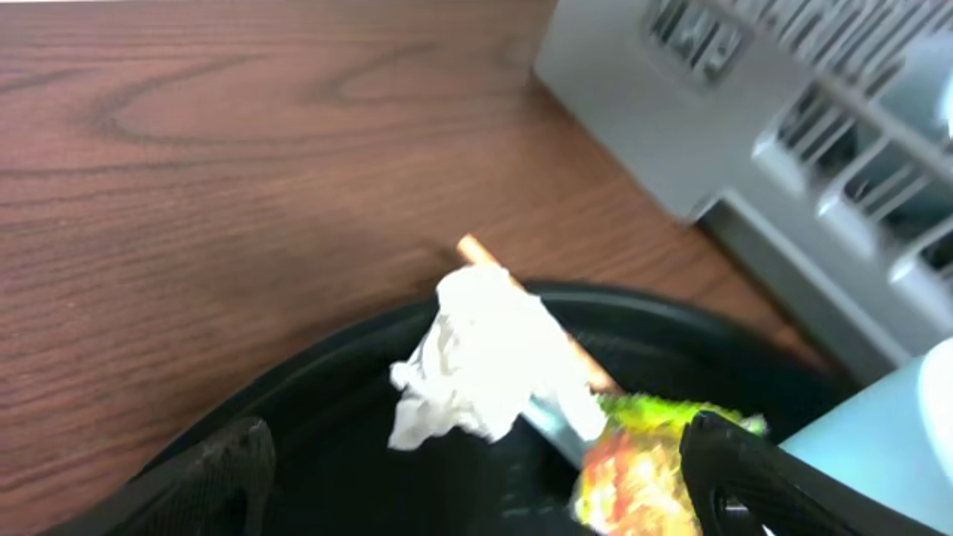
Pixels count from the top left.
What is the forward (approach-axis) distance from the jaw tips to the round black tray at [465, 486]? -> Approximately 1.8 inches
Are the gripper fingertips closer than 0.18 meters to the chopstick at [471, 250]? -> Yes
